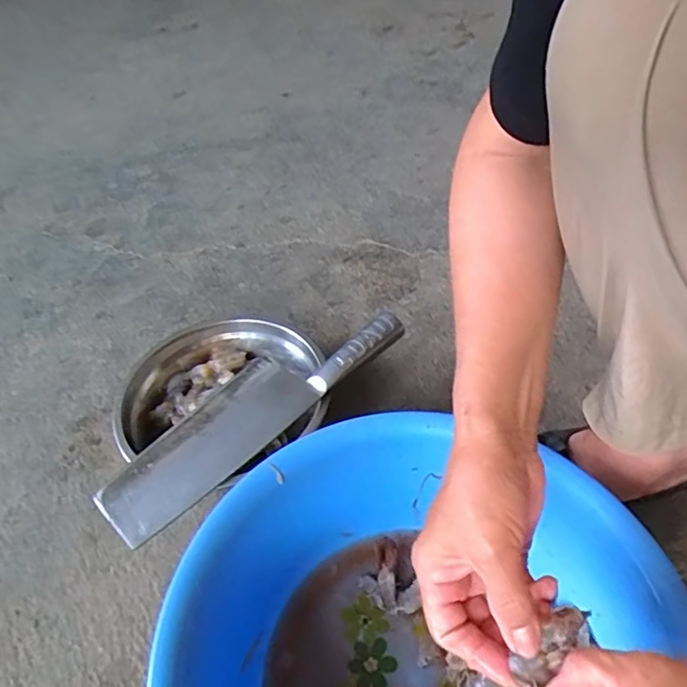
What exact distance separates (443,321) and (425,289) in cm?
6.2

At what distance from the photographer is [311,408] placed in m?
0.53

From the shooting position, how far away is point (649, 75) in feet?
0.63

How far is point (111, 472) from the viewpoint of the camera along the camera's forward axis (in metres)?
0.59

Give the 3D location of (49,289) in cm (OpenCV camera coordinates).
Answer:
(-41.7, -7.7, 79.4)

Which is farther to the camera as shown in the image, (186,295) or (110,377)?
(186,295)

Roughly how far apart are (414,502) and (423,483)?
0.077 feet

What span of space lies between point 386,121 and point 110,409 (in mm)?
735

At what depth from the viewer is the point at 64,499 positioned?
565 mm

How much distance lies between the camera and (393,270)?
766mm

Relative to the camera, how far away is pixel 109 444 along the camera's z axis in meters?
0.60

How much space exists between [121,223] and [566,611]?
2.702 feet

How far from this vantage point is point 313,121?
107.9cm

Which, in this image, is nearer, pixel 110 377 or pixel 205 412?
pixel 205 412

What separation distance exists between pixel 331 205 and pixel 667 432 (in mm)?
632

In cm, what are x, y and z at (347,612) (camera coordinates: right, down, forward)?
(0.4, 22.3, 46.5)

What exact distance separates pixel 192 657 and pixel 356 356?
0.29 meters

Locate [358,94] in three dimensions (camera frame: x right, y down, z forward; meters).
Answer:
(0.031, -0.509, 1.147)

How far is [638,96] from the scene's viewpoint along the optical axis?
19.9 cm

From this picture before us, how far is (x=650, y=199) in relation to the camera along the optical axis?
22.7 cm

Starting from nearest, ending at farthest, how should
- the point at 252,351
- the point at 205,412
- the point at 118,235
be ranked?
the point at 205,412 → the point at 252,351 → the point at 118,235

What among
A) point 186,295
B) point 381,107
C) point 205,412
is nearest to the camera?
point 205,412

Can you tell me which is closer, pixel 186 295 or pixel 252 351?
pixel 252 351
